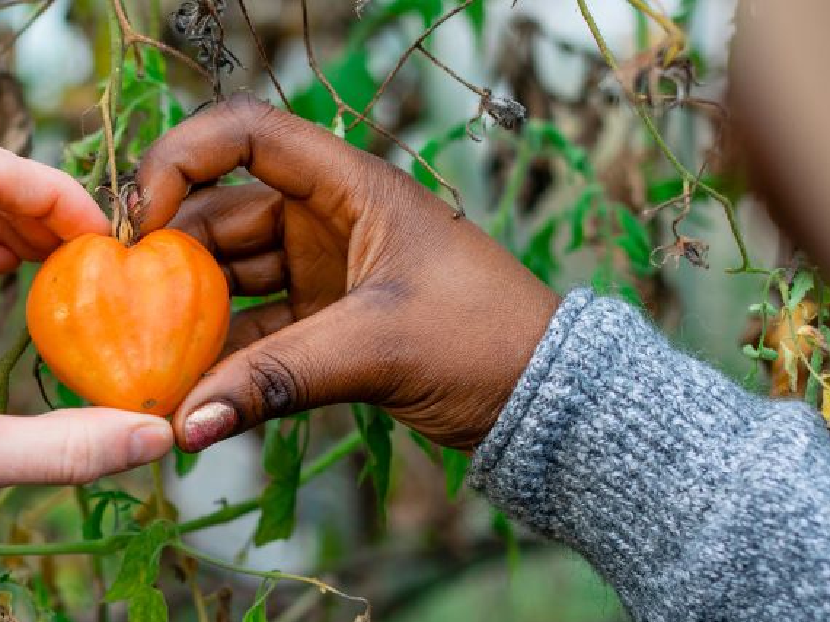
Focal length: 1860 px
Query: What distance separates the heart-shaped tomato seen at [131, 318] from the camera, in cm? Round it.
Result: About 60 cm from the camera.
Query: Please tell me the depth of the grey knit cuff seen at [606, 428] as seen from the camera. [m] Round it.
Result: I'd say 0.62 m.
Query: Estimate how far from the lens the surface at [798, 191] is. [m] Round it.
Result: Close to 0.43 m.
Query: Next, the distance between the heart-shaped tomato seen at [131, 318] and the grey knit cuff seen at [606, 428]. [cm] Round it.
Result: Somewhere around 16 cm.
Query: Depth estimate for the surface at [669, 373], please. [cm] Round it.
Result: That's 63 cm.
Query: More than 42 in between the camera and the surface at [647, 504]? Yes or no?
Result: No
